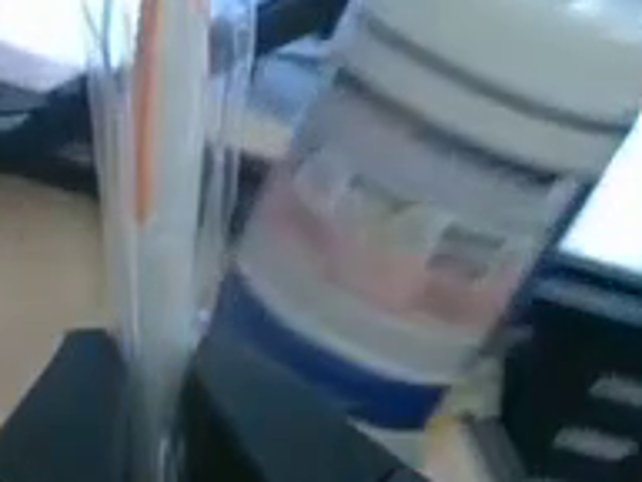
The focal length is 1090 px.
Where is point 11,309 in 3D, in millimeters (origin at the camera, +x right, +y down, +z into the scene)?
(-134, 31, 460)

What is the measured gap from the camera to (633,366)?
0.708 metres

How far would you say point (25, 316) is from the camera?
1.507ft

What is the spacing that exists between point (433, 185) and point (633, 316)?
0.357 meters

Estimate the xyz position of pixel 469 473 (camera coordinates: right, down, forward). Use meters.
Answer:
(0.062, 0.102, 0.517)

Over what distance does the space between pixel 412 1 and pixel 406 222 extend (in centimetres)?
7.4

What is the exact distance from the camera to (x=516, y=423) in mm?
714

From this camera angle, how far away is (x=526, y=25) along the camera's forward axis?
360 mm

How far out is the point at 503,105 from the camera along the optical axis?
14.49 inches

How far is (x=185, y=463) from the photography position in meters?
0.091

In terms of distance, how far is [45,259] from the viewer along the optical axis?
505mm

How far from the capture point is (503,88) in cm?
36.6

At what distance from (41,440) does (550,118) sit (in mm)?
313

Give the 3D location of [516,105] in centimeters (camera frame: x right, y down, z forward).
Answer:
(6.0, -4.4, 36.8)

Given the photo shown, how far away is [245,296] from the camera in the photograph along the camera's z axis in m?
0.428

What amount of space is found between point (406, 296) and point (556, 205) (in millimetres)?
58
